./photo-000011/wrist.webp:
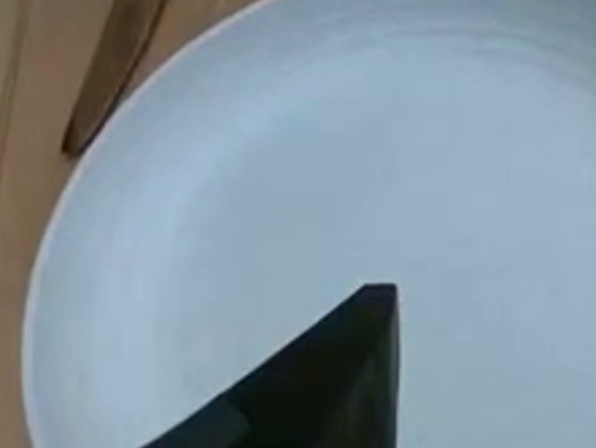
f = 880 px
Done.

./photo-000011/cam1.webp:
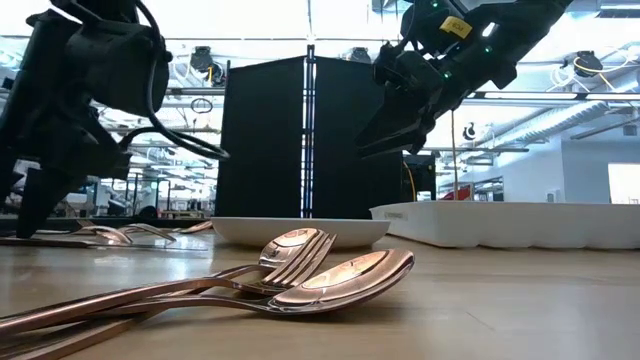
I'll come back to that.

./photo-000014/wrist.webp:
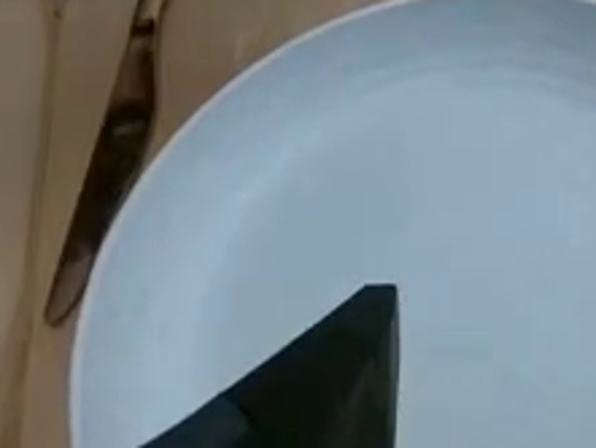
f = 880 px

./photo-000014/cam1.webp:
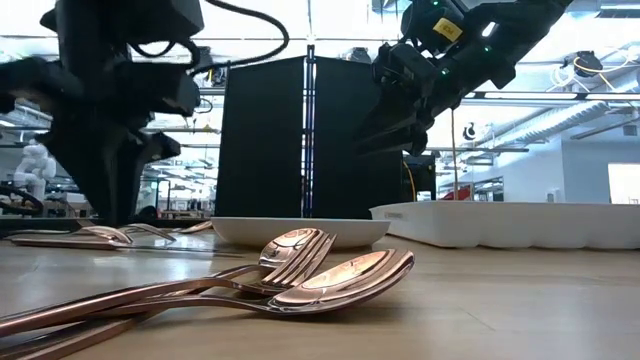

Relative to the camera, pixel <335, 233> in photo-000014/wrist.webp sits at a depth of 26.1 centimeters.
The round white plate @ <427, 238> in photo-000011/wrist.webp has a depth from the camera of 24.0 centimeters.
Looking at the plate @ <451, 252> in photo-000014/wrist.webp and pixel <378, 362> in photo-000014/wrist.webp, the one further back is the plate @ <451, 252> in photo-000014/wrist.webp.
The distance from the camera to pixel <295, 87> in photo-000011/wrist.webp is 27.2 centimeters.
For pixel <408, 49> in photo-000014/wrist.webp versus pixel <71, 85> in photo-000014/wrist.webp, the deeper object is pixel <71, 85> in photo-000014/wrist.webp.
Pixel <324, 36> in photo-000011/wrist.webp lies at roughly 27.1 centimeters from the camera.
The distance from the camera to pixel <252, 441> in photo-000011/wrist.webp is 6.8 centimeters.
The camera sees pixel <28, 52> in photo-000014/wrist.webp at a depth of 36.7 centimeters.
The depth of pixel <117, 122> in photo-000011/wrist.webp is 26.2 centimeters.
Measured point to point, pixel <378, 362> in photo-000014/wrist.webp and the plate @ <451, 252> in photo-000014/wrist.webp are 16.2 centimeters apart.
